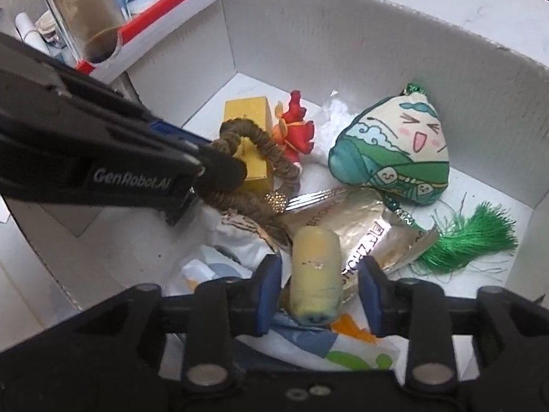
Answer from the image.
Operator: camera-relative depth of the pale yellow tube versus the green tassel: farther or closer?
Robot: Closer.
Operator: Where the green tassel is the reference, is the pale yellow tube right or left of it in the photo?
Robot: Left.
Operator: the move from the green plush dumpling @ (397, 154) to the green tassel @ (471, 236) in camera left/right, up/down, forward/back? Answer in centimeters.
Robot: Right: 5.4 cm, down: 5.1 cm, forward: 1.9 cm.
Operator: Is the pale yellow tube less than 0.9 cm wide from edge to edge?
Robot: Nope.
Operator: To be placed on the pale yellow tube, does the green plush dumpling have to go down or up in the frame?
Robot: Down.
